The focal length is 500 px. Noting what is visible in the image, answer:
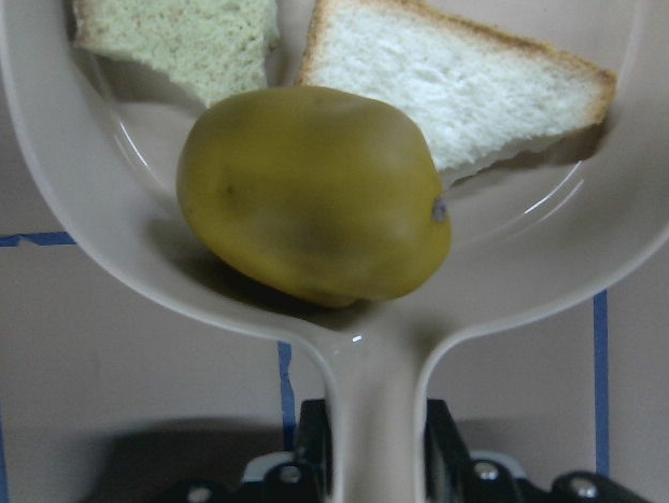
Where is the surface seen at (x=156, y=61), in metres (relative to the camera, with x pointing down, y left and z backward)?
(-0.066, 0.062, -0.176)

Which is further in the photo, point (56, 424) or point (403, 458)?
point (56, 424)

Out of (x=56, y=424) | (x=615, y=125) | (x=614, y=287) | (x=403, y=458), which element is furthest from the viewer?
(x=56, y=424)

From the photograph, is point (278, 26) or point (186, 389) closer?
point (278, 26)

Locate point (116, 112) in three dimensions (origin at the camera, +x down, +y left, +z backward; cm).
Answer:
(-5.1, 8.0, -18.5)

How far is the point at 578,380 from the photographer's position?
1.231ft

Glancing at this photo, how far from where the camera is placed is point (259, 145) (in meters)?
0.14

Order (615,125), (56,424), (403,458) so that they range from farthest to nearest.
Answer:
1. (56,424)
2. (615,125)
3. (403,458)

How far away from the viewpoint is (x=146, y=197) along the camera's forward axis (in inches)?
7.16

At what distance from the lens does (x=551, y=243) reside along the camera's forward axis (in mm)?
168

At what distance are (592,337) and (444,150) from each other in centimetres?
26.2

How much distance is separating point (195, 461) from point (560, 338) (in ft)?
0.97

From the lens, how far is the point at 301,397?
15.20 inches

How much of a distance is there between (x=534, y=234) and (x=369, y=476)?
0.10m

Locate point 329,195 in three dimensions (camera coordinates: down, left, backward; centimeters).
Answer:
(-1.5, 0.1, -13.1)

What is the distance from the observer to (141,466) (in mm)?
396

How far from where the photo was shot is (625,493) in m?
0.10

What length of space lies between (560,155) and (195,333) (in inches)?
11.65

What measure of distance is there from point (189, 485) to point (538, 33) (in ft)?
0.59

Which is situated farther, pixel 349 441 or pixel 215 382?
pixel 215 382

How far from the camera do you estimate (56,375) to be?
395 mm

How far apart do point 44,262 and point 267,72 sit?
0.29m

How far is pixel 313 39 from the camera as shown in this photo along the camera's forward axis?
17.7cm
